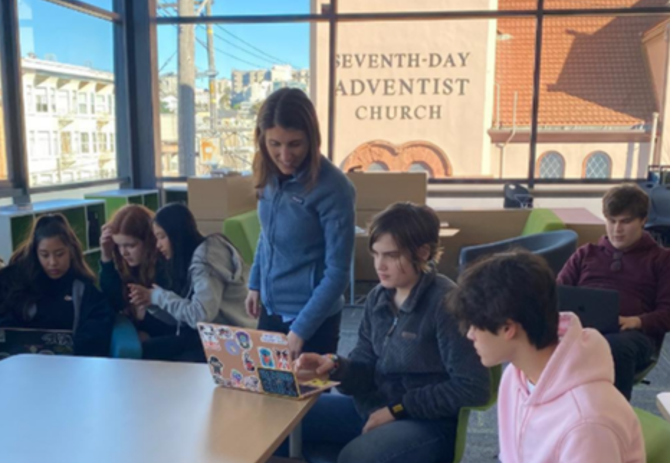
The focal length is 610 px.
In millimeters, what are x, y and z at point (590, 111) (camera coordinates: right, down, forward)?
(2774, -1312, 6807)

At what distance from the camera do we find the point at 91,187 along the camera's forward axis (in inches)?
221

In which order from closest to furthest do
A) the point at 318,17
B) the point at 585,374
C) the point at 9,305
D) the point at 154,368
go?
the point at 585,374
the point at 154,368
the point at 9,305
the point at 318,17

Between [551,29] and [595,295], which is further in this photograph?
[551,29]

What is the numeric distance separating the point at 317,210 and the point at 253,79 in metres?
4.79

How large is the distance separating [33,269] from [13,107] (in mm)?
2506

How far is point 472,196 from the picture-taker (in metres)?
6.38

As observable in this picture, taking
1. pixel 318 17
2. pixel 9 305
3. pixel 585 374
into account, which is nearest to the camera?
pixel 585 374

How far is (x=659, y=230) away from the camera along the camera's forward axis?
18.6 feet

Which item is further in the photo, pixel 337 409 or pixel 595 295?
pixel 595 295

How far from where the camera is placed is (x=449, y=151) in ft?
22.1

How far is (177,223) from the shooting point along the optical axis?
2485 mm

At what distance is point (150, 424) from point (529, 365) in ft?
2.87

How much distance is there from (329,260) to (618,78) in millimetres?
6083

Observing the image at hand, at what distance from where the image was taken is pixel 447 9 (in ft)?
20.0

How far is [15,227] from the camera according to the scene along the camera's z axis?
12.4 ft

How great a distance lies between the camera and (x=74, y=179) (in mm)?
5311

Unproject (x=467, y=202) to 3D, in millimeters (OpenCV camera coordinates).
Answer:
(1368, -307, 6406)

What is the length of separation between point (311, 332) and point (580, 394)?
3.10ft

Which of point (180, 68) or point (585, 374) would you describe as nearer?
point (585, 374)

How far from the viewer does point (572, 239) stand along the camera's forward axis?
11.2 feet

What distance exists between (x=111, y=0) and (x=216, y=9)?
41.0 inches

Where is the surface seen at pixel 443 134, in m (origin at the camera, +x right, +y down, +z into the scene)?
(1.19, -1.07, 6.81)
